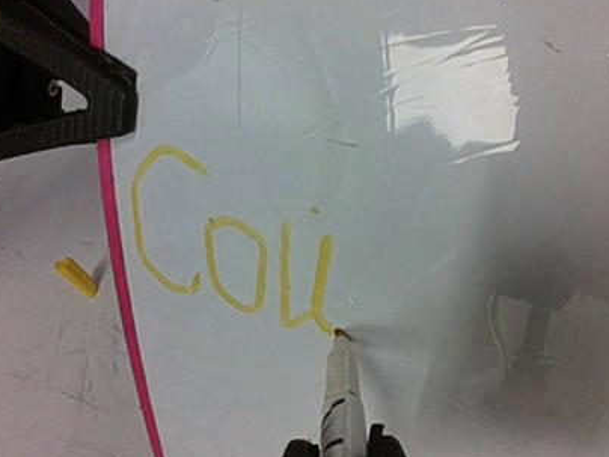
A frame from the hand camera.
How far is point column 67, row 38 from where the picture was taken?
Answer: 0.146 meters
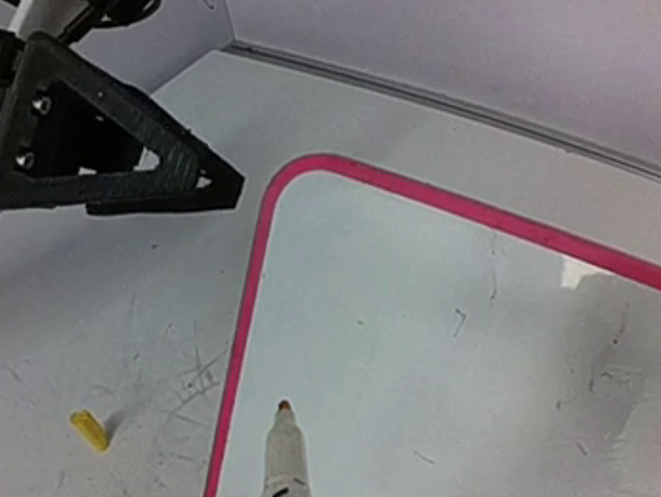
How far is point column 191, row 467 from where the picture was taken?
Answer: 0.421 meters
